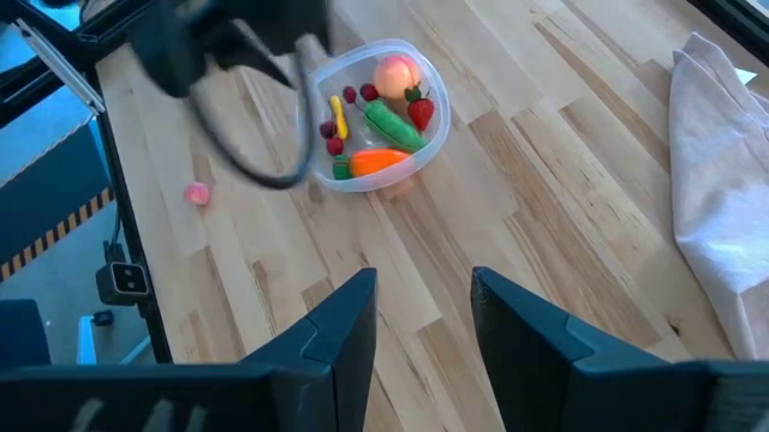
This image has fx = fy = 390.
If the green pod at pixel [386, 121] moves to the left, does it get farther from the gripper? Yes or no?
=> Yes.
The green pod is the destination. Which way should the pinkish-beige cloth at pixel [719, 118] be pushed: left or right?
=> Left.
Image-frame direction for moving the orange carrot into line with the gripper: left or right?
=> Right.
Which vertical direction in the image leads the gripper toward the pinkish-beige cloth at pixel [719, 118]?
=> Up.
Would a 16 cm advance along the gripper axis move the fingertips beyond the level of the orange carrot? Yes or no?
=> No.
